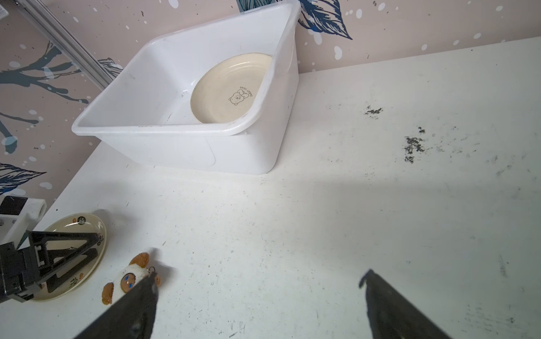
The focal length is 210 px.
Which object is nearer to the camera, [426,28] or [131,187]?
[426,28]

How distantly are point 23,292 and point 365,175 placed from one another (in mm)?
496

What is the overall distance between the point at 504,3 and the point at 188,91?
0.68 meters

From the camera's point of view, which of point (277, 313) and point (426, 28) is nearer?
point (277, 313)

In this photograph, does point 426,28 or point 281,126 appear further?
point 426,28

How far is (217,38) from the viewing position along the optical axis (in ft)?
1.56

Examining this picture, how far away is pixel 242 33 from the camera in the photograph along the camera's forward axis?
1.473ft

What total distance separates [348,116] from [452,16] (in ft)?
0.80

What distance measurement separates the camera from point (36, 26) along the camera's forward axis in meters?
0.54

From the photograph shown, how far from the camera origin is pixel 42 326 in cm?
34.7

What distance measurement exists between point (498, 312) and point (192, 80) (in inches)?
26.91

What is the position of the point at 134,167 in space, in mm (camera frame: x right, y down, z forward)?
(-342, -5, 508)

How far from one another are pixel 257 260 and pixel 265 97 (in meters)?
0.21

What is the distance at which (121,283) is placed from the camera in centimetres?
30.6

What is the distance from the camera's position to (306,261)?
28.3 cm

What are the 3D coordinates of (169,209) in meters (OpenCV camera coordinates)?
(-0.197, 0.073, 0.400)

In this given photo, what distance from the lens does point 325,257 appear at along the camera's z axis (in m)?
0.28

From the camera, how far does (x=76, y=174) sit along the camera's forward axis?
2.090 ft

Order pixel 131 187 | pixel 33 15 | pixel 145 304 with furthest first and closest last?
pixel 33 15, pixel 131 187, pixel 145 304

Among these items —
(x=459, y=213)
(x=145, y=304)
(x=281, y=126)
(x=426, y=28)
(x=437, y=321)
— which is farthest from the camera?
(x=426, y=28)

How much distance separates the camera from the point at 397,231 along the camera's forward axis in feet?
0.89

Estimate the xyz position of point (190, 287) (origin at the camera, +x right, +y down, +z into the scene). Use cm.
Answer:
(-12.0, 16.4, 30.9)

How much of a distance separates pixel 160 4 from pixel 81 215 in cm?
48.0
